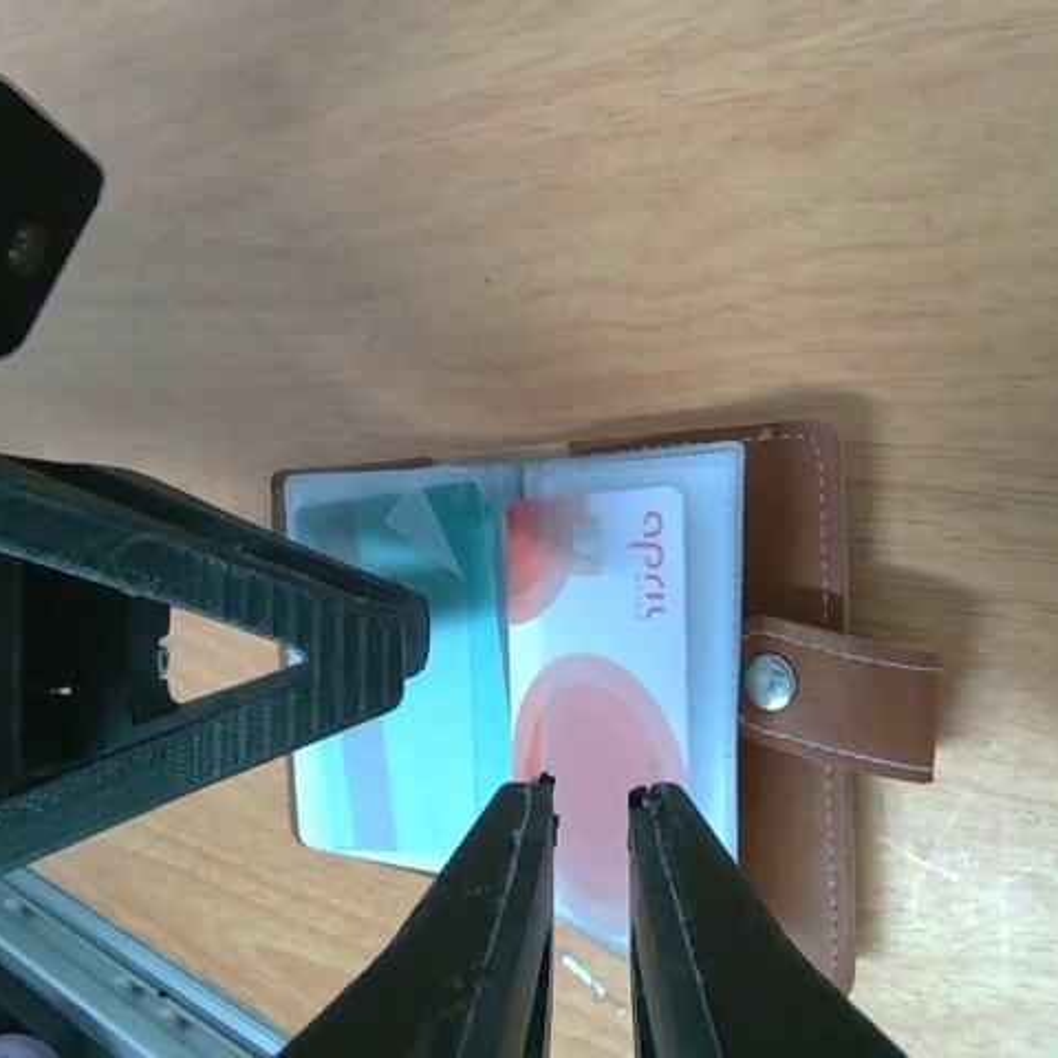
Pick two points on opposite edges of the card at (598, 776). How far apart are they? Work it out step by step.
Actual span ≈ 8.6 cm
Endpoints: (598, 494), (598, 937)
Apparent span = 937 - 494 = 443 px
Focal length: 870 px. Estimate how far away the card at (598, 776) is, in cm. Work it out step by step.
Depth = focal length × actual span / apparent span = 870 × 8.6 / 443 = 16.9 cm
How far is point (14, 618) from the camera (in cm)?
12.9
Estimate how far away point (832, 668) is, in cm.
14.5
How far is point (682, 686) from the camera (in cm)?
14.8
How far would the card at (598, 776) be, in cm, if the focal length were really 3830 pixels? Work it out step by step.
Depth = focal length × actual span / apparent span = 3830 × 8.6 / 443 = 74.4 cm
